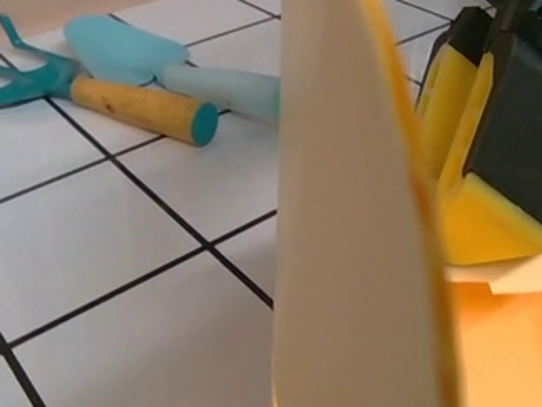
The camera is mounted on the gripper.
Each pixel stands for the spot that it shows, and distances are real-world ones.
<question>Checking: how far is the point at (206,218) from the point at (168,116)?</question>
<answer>About 79mm.</answer>
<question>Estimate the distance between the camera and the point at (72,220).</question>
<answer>About 332mm.</answer>
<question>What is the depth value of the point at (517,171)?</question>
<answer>About 178mm.</answer>
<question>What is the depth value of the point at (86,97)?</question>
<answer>About 412mm.</answer>
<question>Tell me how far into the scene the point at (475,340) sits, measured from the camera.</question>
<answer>About 226mm.</answer>
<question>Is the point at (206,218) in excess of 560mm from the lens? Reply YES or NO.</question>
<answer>NO.</answer>
